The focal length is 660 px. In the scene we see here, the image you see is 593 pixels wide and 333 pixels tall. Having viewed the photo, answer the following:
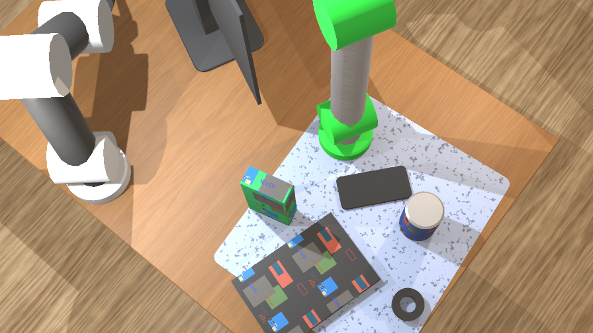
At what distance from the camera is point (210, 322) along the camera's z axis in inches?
77.07

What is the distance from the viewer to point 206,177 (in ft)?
4.60

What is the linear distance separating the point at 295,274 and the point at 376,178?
0.857ft

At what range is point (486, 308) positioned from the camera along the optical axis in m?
1.94

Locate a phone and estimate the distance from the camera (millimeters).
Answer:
(373, 187), 1373 millimeters

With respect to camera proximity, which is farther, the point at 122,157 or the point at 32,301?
the point at 32,301

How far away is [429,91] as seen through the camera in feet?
4.76

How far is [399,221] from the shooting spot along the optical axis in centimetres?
134.8

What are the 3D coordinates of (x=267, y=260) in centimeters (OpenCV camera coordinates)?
(-5.7, 18.8, 132.1)

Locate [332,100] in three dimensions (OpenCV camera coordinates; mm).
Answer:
(66, -122, 1221)

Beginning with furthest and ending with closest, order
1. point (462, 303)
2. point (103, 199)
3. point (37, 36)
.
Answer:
point (462, 303) → point (103, 199) → point (37, 36)

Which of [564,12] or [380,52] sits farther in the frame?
[564,12]

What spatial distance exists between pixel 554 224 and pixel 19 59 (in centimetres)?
160.4

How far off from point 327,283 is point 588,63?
139.0 centimetres

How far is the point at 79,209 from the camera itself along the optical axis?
2.09 metres

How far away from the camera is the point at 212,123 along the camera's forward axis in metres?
1.44

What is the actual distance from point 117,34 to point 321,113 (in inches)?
21.69

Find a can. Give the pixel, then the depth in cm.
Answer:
(421,216), 124.4 cm

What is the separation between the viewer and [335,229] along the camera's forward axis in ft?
4.39

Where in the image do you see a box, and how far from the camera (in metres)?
[269, 195], 1.207 metres
